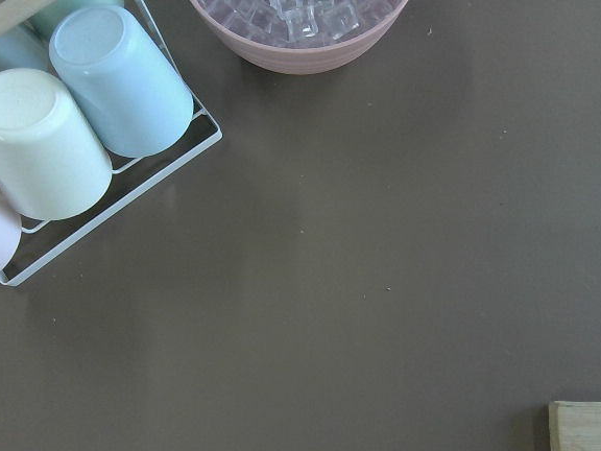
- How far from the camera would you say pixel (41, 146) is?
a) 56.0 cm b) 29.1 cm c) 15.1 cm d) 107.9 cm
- b) 29.1 cm
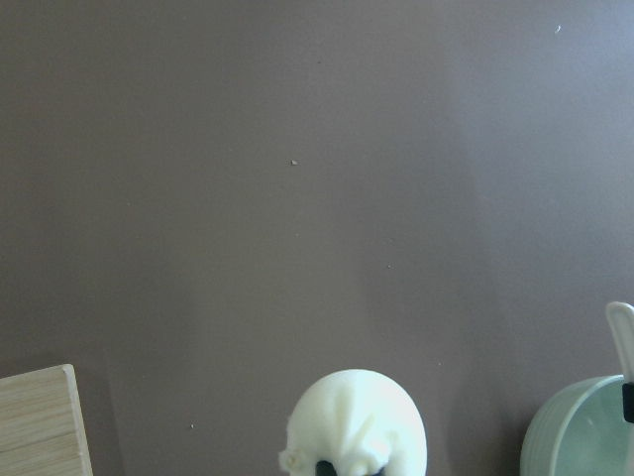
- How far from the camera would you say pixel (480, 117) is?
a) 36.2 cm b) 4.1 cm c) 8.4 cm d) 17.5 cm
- a) 36.2 cm
